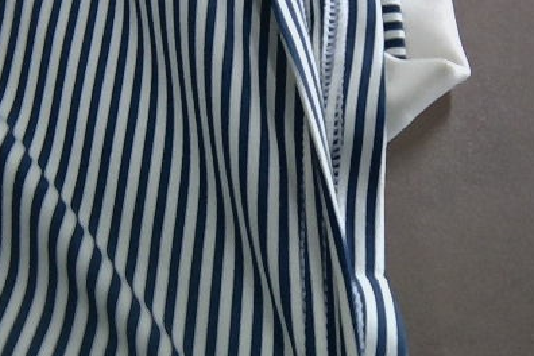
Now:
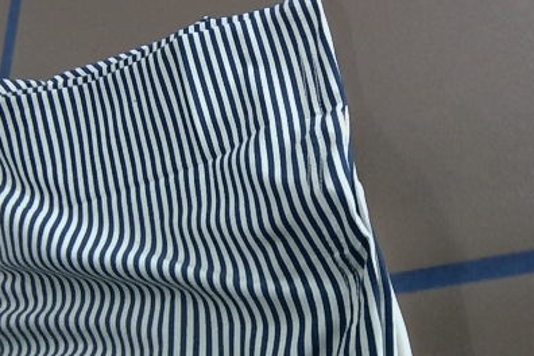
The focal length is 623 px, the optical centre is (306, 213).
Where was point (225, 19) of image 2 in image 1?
out of view
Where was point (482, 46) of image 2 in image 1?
out of view
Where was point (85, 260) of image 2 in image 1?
out of view
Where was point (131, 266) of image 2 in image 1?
out of view
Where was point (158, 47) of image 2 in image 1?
out of view
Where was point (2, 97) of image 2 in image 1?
out of view
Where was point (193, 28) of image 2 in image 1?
out of view
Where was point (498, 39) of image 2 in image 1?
out of view
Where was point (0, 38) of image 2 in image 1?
out of view
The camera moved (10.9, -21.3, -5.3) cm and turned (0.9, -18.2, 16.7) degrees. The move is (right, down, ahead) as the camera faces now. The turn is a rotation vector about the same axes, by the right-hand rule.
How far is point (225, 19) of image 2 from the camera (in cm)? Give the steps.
In image 1: out of view, so can't triangulate
Depth ≈ 35.8 cm
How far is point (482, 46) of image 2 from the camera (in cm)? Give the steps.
In image 1: out of view, so can't triangulate
Depth ≈ 30.4 cm
